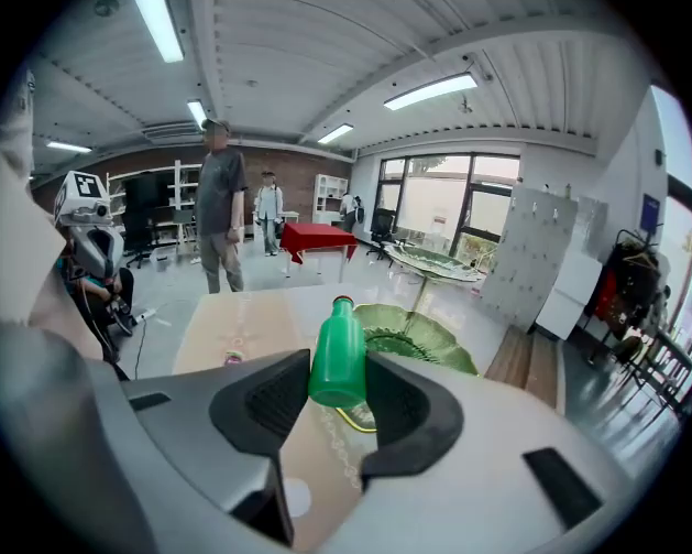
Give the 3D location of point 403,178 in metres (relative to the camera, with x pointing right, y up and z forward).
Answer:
(1.485, 2.503, 3.785)

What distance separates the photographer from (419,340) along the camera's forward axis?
0.754 feet

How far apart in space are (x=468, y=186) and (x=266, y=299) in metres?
3.761

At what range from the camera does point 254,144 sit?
3170 mm

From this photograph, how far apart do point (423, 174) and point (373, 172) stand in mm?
1487

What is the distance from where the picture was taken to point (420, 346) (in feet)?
0.732

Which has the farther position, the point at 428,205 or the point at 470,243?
the point at 428,205

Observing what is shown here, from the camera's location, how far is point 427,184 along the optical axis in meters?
3.314

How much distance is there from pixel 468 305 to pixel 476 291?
308 millimetres

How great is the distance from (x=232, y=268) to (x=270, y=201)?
1.914 metres

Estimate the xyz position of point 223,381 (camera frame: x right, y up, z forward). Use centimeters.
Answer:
(-4.6, -4.0, 4.8)

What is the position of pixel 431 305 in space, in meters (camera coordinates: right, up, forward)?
(1.215, -0.409, 2.208)

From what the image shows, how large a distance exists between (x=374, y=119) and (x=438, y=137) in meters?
1.314

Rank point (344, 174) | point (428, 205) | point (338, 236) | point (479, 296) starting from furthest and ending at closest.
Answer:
point (344, 174) → point (428, 205) → point (479, 296) → point (338, 236)

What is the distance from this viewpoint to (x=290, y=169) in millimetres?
4053

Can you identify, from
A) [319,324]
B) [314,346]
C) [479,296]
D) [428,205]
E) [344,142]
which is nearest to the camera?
[314,346]

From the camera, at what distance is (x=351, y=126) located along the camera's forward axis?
7.715 feet

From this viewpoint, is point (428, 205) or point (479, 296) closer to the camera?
point (479, 296)

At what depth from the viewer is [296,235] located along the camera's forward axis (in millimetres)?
1555

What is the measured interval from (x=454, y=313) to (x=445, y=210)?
5.957 feet

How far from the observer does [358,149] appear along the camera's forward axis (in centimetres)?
439.3

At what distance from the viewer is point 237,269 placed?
1.272m

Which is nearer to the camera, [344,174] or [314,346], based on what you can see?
[314,346]
